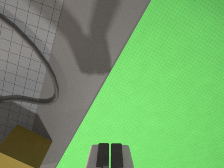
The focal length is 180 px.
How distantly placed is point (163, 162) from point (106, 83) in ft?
2.03

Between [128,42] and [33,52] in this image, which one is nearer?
[33,52]

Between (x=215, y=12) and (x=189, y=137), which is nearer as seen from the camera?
(x=215, y=12)

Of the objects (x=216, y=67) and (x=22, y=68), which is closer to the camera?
(x=22, y=68)

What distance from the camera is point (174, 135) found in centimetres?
107.3

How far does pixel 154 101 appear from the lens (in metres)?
1.00

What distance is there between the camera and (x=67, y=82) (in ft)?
0.53

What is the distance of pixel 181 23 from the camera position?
0.87m

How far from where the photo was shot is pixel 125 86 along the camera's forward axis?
0.97 metres

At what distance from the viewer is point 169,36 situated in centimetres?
88.8

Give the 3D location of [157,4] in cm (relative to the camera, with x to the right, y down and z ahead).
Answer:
(20.7, -36.5, 84.1)

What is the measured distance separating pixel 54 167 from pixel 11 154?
0.06 m

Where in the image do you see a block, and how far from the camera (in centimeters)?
[23,149], 15.4 centimeters

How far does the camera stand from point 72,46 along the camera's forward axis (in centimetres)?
15.0

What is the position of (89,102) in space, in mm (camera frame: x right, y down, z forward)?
(-20, 17, 167)

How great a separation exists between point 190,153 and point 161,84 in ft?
1.62

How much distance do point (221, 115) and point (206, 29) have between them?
19.19 inches

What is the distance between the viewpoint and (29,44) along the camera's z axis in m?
0.15
